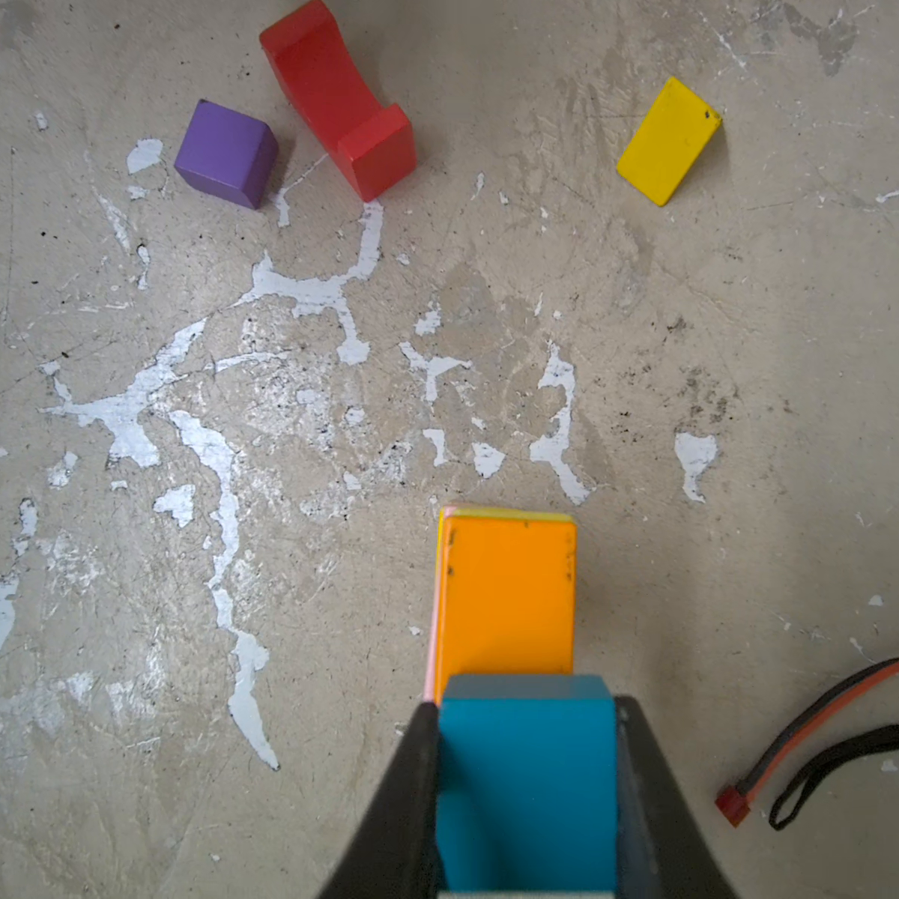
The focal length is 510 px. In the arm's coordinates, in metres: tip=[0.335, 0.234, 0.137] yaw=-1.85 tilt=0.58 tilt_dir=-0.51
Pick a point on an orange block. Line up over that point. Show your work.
Orange block: pixel (505, 585)
Where the gripper would land: (510, 734)
Offset right in the picture ≈ 0.000 m
Offset up in the picture ≈ 0.024 m
Picture right, in the arm's axes = (cos(yaw), sin(yaw)) = (cos(-1.85), sin(-1.85)) = (-0.276, -0.961)
Picture up, in the arm's axes = (-sin(yaw), cos(yaw)) = (0.961, -0.276)
Move = offset right · picture right + offset up · picture up = 0.000 · (-0.276, -0.961) + 0.024 · (0.961, -0.276) = (0.023, -0.007) m
Target = tip + move = (0.335, 0.234) + (0.023, -0.007) = (0.358, 0.227) m
Distance to move = √(0.023² + (-0.007)²) = 0.024 m
Lined up before the move (within 0.02 m)? 0.024 ≥ 0.02, so no
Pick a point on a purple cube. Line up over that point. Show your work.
Purple cube: pixel (225, 160)
Where the gripper would land: (510, 734)
Offset right in the picture ≈ -0.101 m
Offset up in the picture ≈ 0.171 m
Picture right, in the arm's axes = (cos(yaw), sin(yaw)) = (cos(-1.85), sin(-1.85)) = (-0.276, -0.961)
Picture up, in the arm's axes = (-sin(yaw), cos(yaw)) = (0.961, -0.276)
Move = offset right · picture right + offset up · picture up = -0.101 · (-0.276, -0.961) + 0.171 · (0.961, -0.276) = (0.192, 0.050) m
Target = tip + move = (0.335, 0.234) + (0.192, 0.050) = (0.527, 0.284) m
Distance to move = √(0.192² + 0.050²) = 0.198 m
Lined up before the move (within 0.02 m)? 0.198 ≥ 0.02, so no
